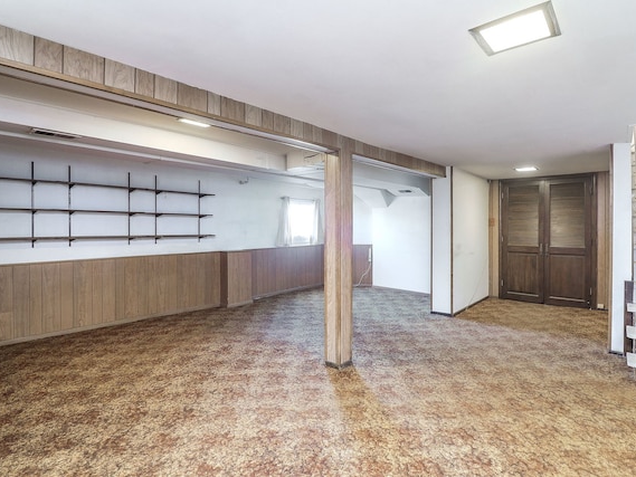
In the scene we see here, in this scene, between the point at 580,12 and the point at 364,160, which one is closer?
the point at 580,12

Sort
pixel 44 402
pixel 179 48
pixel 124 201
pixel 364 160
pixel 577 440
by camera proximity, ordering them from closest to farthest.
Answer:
pixel 179 48 < pixel 577 440 < pixel 44 402 < pixel 364 160 < pixel 124 201

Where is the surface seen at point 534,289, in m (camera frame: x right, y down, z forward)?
(3.79, 0.90, 6.39)

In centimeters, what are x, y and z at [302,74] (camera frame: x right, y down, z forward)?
(-9, -97, 221)

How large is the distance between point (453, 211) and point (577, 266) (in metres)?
2.38

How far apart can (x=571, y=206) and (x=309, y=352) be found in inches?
198

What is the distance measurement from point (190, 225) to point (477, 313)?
4.77 m

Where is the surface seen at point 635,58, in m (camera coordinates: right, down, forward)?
(1.70, -0.96, 1.94)

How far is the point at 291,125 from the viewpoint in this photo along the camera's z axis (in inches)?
123

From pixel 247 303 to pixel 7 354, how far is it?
10.6 feet

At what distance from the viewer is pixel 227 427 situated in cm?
253

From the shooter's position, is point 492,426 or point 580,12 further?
point 492,426

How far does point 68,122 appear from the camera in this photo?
138 inches

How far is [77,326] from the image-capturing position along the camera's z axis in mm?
4804

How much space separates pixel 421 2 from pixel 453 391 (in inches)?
109

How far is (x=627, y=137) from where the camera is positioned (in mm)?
3600

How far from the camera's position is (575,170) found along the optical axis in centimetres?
559

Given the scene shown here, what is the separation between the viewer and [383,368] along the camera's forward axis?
3.56 m

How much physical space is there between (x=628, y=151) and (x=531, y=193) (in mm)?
2628

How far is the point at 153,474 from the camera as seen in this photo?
2.06 metres

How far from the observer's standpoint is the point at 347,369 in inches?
140

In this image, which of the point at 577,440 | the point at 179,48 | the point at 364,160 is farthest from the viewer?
the point at 364,160

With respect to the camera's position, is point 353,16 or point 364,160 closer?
point 353,16
